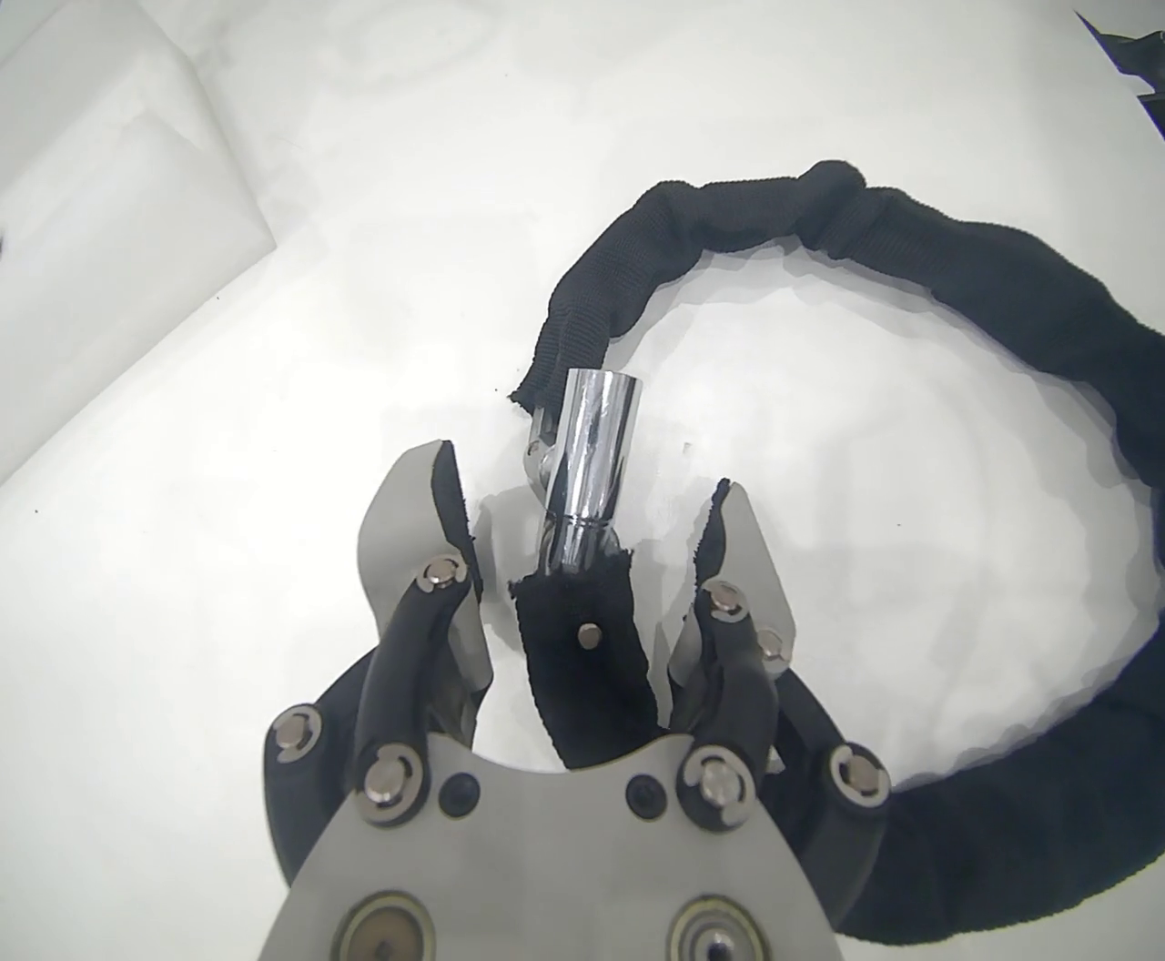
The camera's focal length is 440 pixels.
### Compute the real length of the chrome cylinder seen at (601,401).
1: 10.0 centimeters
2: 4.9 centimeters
2

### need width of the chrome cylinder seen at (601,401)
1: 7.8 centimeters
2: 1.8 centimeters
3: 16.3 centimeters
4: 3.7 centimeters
2

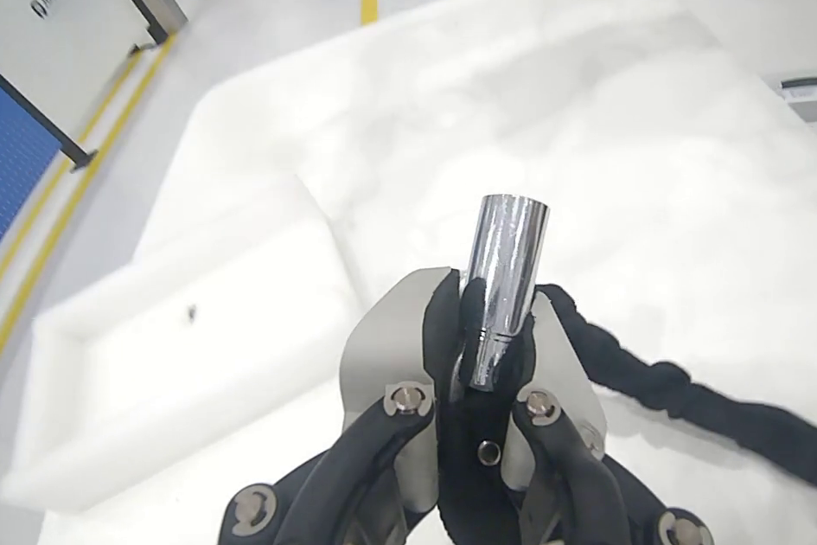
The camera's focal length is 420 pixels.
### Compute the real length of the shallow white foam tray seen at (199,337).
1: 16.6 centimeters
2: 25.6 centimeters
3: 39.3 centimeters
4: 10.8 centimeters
2

